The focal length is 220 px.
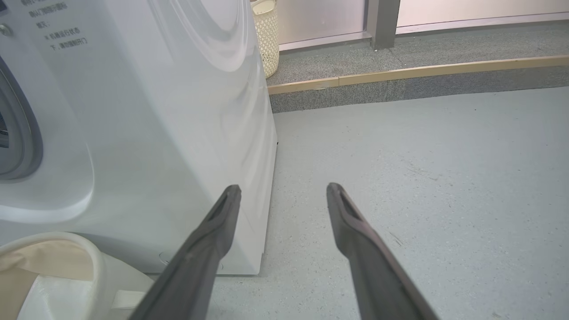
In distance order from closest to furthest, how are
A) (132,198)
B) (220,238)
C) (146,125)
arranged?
1. (220,238)
2. (146,125)
3. (132,198)

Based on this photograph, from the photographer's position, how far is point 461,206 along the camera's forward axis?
482mm

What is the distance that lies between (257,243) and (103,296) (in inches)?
9.09

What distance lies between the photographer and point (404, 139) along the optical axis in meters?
0.671

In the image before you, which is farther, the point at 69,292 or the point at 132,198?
the point at 69,292

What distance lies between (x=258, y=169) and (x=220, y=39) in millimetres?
247

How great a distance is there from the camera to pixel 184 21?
210 millimetres

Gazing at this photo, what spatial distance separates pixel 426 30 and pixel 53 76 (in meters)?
1.203

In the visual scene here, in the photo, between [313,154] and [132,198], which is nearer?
[132,198]

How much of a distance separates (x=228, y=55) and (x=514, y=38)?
1181mm

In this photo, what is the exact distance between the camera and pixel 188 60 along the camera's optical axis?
8.44 inches

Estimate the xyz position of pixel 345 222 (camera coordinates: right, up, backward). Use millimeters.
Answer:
(24, -23, -82)

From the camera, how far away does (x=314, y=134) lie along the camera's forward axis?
76.0cm

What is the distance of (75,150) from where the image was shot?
8.81 inches

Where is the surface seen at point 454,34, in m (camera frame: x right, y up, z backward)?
(0.745, 0.543, -0.907)

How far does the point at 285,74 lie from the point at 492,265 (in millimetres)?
827

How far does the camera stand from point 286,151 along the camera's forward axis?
71.6 cm

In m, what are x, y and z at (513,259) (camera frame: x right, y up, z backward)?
(0.432, -0.186, -0.383)

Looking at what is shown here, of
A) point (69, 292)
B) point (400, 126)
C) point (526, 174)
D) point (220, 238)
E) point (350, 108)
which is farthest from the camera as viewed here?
point (350, 108)

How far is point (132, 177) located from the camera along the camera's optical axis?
0.221m

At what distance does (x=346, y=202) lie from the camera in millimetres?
91

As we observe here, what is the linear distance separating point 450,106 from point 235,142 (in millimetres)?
805

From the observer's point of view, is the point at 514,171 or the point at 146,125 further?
the point at 514,171
